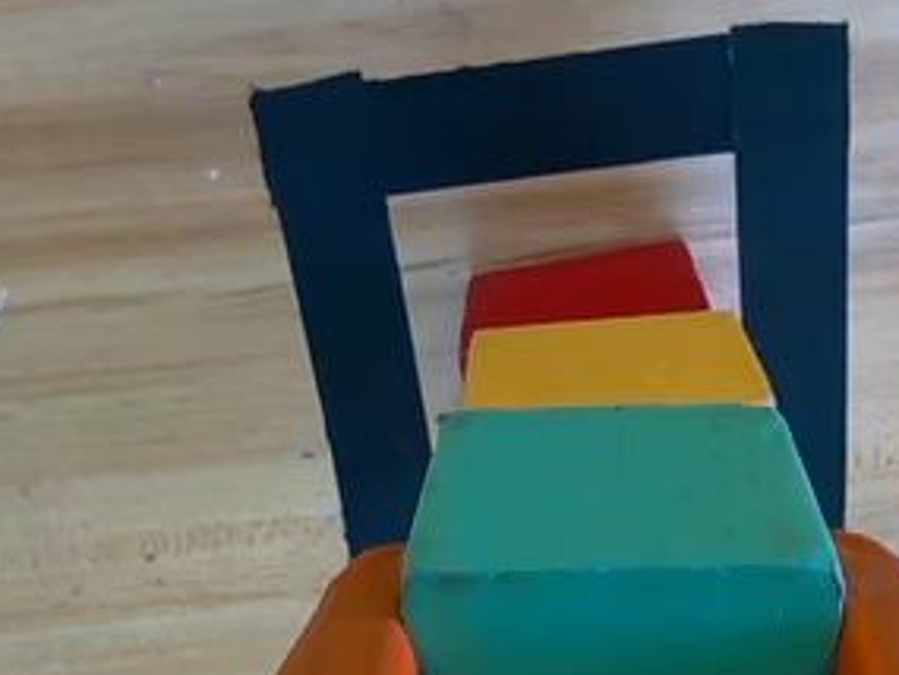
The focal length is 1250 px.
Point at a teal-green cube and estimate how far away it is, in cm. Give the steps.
Position in the image: (619, 569)
Edge pixels: (417, 654), (834, 654)
Apparent size = 834 − 417 = 417 px
Real size ≈ 3.9 cm
Depth = focal length × real size / apparent size = 1250 × 3.9 / 417 = 11.7 cm
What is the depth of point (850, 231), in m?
0.224
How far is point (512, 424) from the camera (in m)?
0.139
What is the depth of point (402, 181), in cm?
22.1
